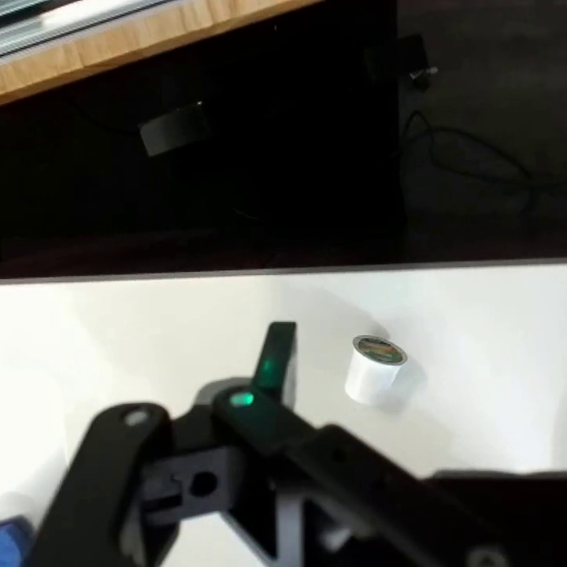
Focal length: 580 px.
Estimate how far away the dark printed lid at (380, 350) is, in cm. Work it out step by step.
Actual size: about 4.8 cm
Edges: (354, 338), (403, 362)
Size in the image = sqrt((403 - 354)^2 + (362 - 338)^2) = 55 px
Depth = focal length * actual size / size in the image = 580 * 4.8 / 55 = 50.6 cm
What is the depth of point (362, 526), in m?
0.08
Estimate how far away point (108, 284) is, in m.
0.51
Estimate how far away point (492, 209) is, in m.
1.33
